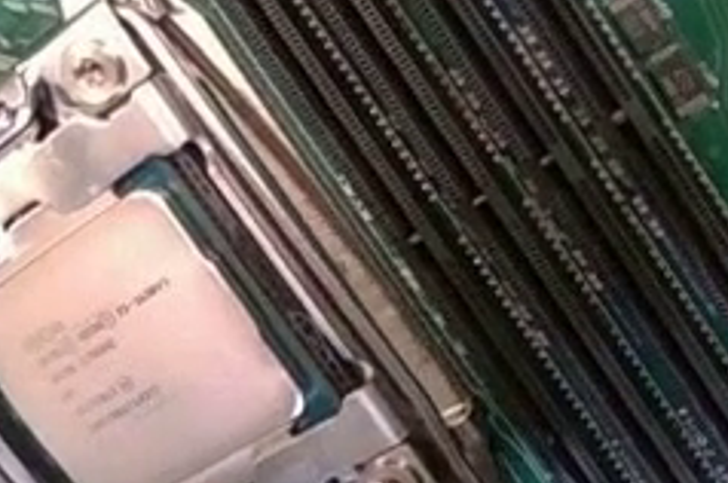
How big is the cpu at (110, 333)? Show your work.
Actual span ≈ 3.9 cm
Edges: (44, 245), (209, 466)
Span in pixels = sqrt((209 - 44)^2 + (466 - 245)^2) = 276 px
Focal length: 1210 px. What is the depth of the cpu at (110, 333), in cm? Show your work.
Depth = focal length * actual span / span in pixels = 1210 * 3.9 / 276 = 17.1 cm
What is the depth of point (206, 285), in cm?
16.3
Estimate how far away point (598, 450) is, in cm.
15.9
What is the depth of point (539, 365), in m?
0.158
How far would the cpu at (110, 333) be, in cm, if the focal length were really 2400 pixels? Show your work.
Depth = focal length * actual span / span in pixels = 2400 * 3.9 / 276 = 33.9 cm
